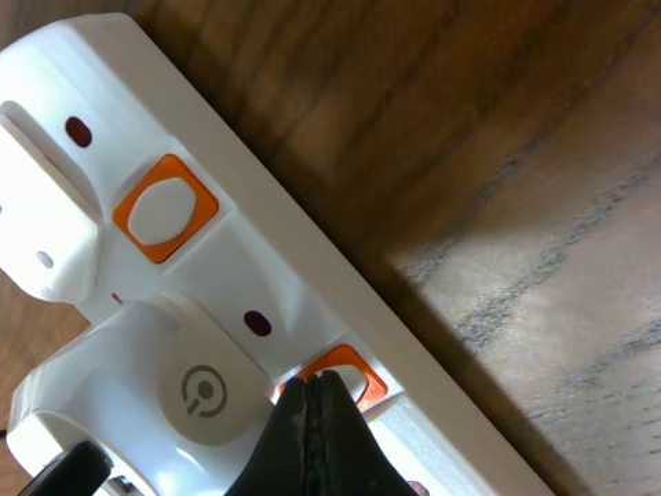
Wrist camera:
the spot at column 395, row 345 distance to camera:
105 mm
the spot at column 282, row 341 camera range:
98 mm
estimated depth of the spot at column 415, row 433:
101 mm
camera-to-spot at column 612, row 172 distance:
81 mm
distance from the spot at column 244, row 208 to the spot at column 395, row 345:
47 mm
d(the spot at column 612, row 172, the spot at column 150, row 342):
87 mm
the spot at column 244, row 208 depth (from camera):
92 mm
